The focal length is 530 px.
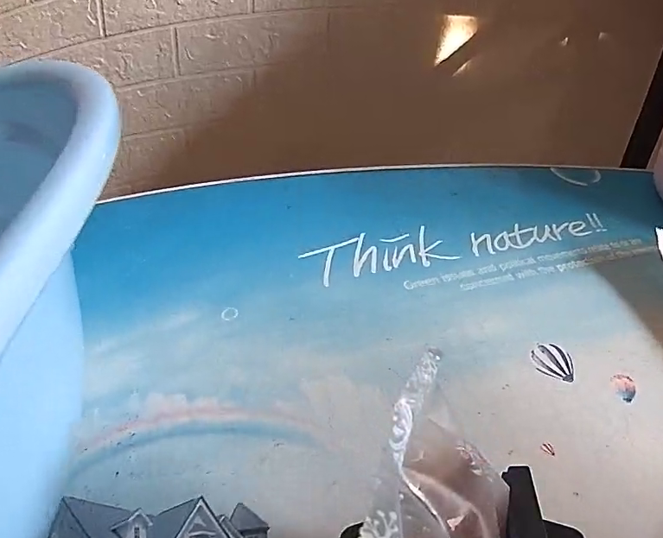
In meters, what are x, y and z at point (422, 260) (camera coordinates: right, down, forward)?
(0.039, -0.004, 0.228)

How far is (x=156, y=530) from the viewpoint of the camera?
0.14m

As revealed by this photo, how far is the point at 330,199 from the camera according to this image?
266 millimetres

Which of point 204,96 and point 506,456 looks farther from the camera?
point 204,96

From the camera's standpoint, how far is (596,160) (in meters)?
0.82

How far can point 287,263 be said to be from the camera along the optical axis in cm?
22.8

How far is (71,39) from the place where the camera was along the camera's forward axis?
607 millimetres

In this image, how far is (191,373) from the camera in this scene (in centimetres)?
18.2

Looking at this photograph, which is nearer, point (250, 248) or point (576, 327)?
point (576, 327)

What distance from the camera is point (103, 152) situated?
10.8 centimetres

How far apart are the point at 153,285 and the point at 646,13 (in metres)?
0.79

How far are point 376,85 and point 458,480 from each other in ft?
2.24

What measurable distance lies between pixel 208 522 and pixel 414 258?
13.9 cm

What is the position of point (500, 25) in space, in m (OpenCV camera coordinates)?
(0.214, -0.349, 0.664)

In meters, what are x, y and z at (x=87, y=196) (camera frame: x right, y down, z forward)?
(-0.049, -0.015, 0.097)

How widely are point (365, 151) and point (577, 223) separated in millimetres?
558

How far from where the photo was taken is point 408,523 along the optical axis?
93 mm

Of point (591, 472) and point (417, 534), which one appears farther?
point (591, 472)

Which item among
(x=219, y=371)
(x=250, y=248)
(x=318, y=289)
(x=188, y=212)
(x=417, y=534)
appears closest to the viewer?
(x=417, y=534)

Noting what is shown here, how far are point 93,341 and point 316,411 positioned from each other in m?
0.10

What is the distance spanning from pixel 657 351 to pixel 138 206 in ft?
0.84

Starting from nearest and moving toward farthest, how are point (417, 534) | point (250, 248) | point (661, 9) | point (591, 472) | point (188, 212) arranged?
point (417, 534)
point (591, 472)
point (250, 248)
point (188, 212)
point (661, 9)

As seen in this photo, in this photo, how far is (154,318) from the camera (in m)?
0.20
